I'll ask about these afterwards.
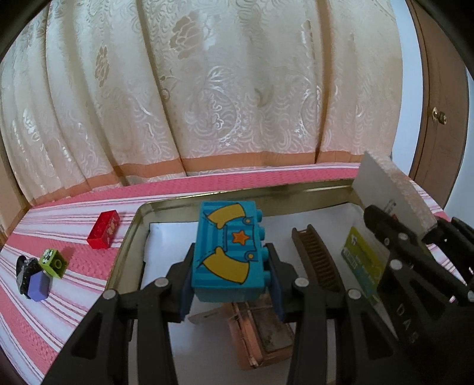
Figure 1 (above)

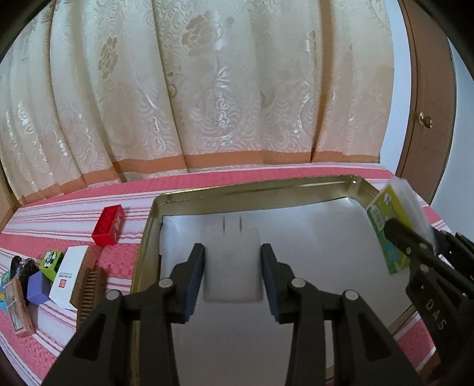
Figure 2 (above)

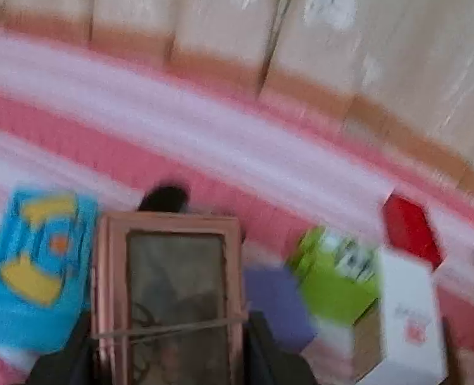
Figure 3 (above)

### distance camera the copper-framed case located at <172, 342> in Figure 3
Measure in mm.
95

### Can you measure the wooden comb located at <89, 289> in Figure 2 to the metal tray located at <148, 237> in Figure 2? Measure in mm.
95

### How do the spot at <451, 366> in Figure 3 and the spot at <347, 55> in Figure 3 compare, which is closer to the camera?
spot at <451, 366> in Figure 3

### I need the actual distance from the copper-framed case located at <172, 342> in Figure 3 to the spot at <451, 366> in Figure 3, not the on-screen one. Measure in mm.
164

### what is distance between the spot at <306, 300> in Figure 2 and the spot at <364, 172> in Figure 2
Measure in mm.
427

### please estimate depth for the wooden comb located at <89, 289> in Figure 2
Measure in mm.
128

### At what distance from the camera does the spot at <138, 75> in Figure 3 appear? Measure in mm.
352

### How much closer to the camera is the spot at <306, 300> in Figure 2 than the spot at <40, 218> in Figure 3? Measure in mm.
74

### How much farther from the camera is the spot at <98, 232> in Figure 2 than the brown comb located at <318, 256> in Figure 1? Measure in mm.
36

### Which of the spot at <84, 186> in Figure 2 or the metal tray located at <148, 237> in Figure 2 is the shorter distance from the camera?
metal tray located at <148, 237> in Figure 2

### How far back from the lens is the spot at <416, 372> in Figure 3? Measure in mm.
151

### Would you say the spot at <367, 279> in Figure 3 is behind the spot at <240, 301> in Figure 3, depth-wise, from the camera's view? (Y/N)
Y

